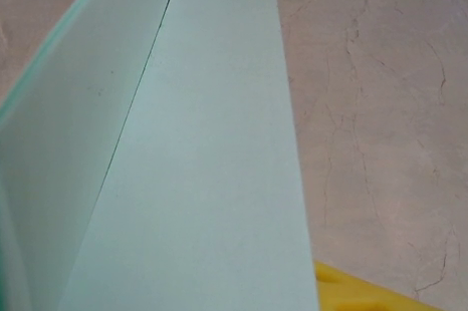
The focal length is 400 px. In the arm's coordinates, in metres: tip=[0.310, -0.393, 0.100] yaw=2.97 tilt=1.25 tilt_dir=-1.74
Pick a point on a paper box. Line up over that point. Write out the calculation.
Paper box: pixel (204, 197)
Going straight down, the gripper lands at: (181, 285)
Error right in the picture ≈ 0.004 m
Error up in the picture ≈ 0.002 m
Picture right, in the arm's axes = (cos(yaw), sin(yaw)) = (cos(2.97), sin(2.97)) = (-0.985, 0.171)
Picture up, in the arm's axes = (-sin(yaw), cos(yaw)) = (-0.171, -0.985)
Move = error right × picture right + error up × picture up = 0.004 × (-0.985, 0.171) + 0.002 × (-0.171, -0.985) = (-0.004, -0.001) m
Target = tip + move = (0.310, -0.393) + (-0.004, -0.001) = (0.306, -0.394) m
Length of the move = √((-0.004)² + (-0.001)²) = 0.004 m
Lined up to begin with (within 0.02 m)? 0.004 < 0.02, so yes
